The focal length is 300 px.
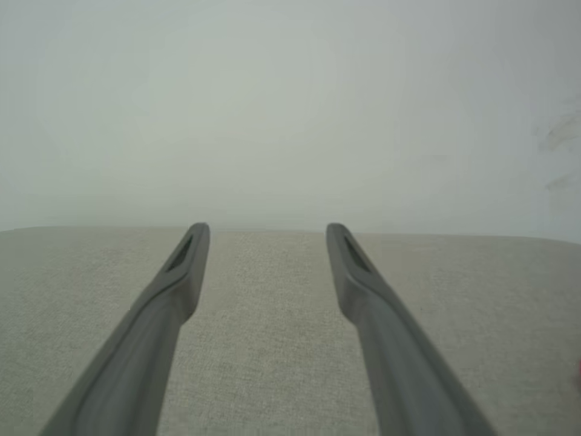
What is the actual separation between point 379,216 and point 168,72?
50.0 cm

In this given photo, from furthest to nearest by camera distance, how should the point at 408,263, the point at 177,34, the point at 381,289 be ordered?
1. the point at 177,34
2. the point at 408,263
3. the point at 381,289

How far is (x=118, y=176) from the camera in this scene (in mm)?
666

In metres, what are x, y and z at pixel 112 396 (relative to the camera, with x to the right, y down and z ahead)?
(-0.033, 0.033, 0.052)

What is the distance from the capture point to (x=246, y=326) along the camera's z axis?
11.51 inches

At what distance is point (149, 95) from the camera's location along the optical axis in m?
0.571

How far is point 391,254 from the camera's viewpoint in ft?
1.315

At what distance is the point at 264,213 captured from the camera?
2.119 ft

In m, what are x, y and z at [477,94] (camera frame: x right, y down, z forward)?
(0.302, -0.201, 0.496)

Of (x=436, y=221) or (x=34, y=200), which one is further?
(x=34, y=200)

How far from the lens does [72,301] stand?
0.336 m

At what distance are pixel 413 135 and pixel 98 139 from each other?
0.657m

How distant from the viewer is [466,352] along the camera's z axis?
0.263 meters

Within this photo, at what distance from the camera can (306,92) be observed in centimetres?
52.8

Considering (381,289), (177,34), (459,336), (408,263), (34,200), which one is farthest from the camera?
(34,200)

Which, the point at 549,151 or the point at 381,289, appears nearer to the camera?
the point at 381,289

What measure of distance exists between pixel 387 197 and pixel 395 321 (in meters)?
0.549

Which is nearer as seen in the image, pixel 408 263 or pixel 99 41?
pixel 408 263

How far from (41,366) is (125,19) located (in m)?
0.580

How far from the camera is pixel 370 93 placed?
0.515 metres

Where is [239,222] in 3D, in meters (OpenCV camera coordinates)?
(-0.116, 0.009, 0.664)

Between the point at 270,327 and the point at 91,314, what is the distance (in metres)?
0.205

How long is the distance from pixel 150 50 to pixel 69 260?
405mm
